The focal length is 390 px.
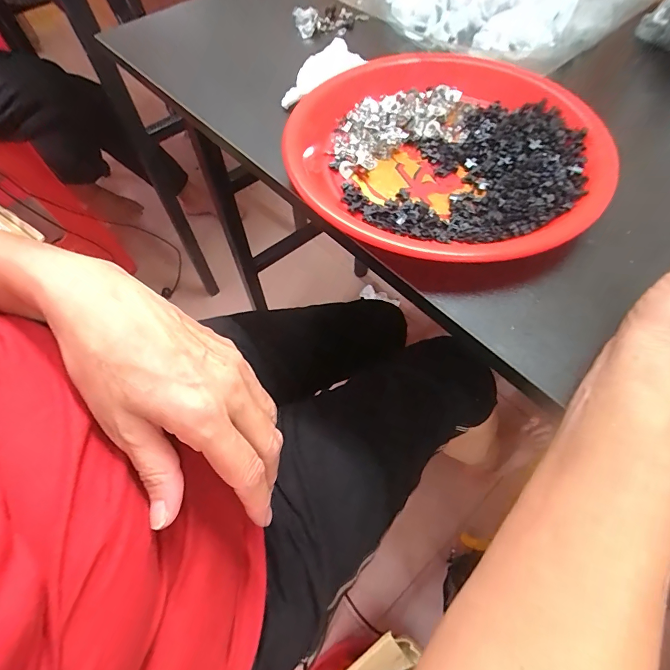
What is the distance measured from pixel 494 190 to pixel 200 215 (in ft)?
3.99

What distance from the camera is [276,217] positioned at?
51.06 inches

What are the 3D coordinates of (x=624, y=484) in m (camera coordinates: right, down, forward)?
(0.111, 0.057, 0.150)

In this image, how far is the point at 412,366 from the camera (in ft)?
1.76

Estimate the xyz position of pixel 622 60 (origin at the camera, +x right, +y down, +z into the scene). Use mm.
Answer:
(293, -280, 399)

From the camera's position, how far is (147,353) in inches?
7.43

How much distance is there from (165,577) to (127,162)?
116.5 cm

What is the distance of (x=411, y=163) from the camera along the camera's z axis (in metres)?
0.31

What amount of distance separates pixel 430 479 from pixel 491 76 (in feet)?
2.46

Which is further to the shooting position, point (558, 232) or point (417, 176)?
point (417, 176)

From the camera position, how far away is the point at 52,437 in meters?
0.19

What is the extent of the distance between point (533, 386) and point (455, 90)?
0.26 meters

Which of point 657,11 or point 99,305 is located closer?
point 99,305

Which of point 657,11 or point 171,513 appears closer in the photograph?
point 171,513

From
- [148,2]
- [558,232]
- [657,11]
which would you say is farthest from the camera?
[148,2]

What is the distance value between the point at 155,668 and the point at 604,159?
413 millimetres

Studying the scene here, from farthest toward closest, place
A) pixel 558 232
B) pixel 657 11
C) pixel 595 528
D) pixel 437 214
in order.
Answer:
pixel 657 11 > pixel 437 214 > pixel 558 232 > pixel 595 528

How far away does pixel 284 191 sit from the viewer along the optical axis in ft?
1.01

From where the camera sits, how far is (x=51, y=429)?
0.19 metres

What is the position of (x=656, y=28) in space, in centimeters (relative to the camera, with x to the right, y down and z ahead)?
(32.6, -31.1, 39.6)

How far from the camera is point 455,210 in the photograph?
0.912ft

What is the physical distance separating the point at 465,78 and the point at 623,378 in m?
0.29

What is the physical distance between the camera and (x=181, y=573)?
0.729 feet
